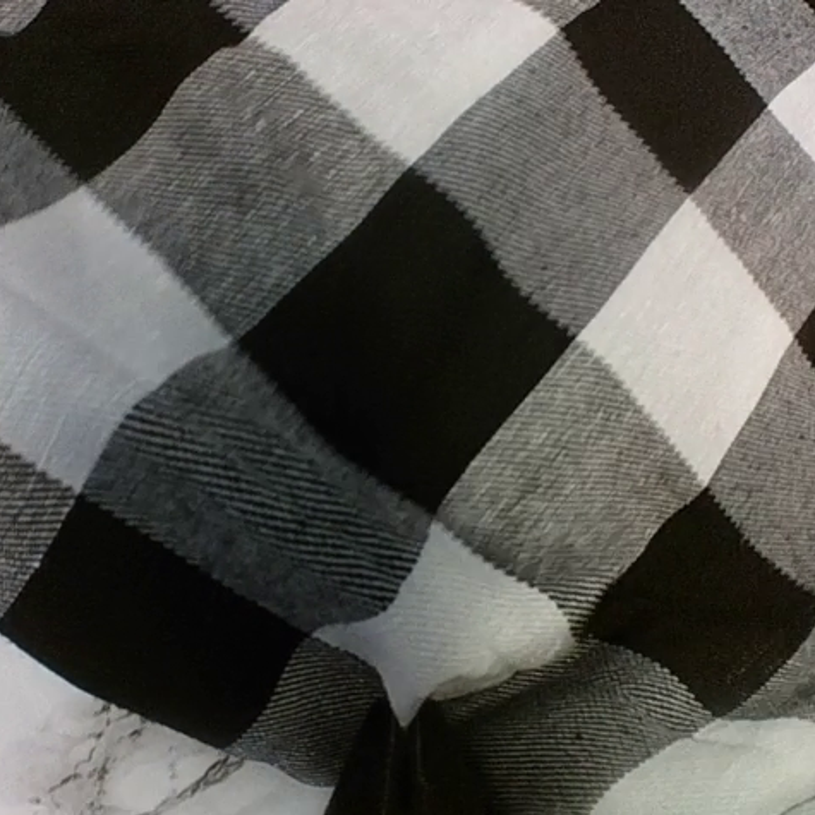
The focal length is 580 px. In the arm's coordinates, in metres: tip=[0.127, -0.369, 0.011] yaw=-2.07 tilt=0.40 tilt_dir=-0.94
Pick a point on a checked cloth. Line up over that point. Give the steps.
Checked cloth: at (318, 359)
Going straight down, the gripper lands at: (405, 724)
Offset right in the picture ≈ -0.012 m
Offset up in the picture ≈ 0.064 m
Picture right, in the arm's axes = (cos(yaw), sin(yaw)) = (cos(-2.07), sin(-2.07)) = (-0.479, -0.878)
Picture up, in the arm's axes = (-sin(yaw), cos(yaw)) = (0.878, -0.479)
Move = offset right × picture right + offset up × picture up = -0.012 × (-0.479, -0.878) + 0.064 × (0.878, -0.479) = (0.062, -0.020) m
Target = tip + move = (0.127, -0.369) + (0.062, -0.020) = (0.189, -0.389) m
Distance to move = √(0.062² + (-0.020)²) = 0.065 m
Lined up before moving (within 0.02 m)? 0.065 ≥ 0.02, so no
